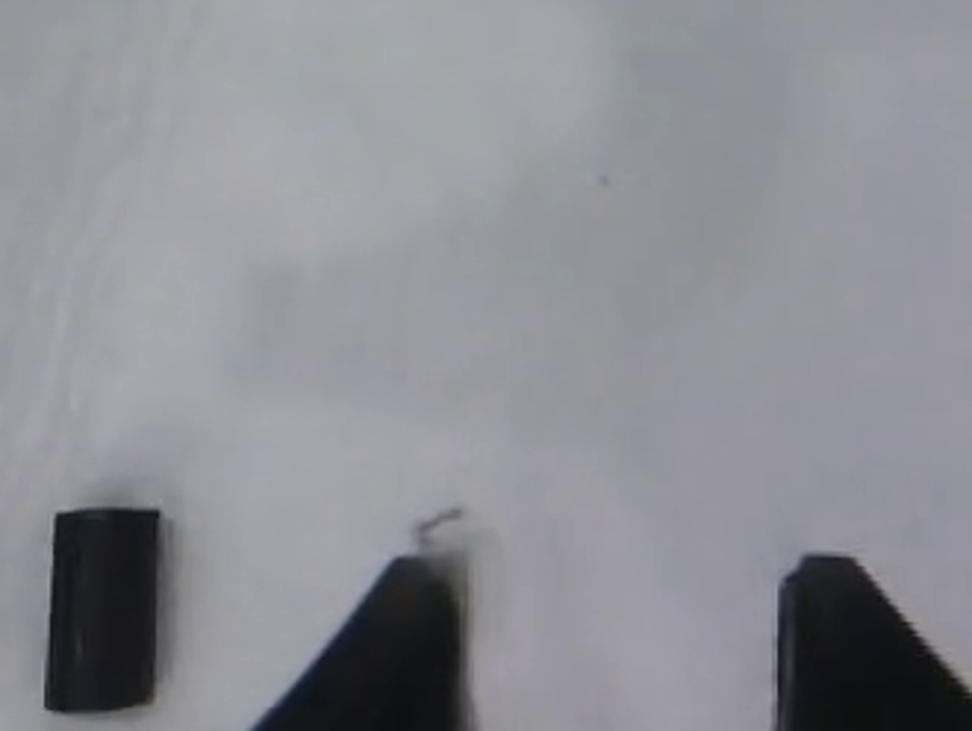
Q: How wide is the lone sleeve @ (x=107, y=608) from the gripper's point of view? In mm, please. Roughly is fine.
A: 18
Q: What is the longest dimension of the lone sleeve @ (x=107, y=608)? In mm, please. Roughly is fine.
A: 34
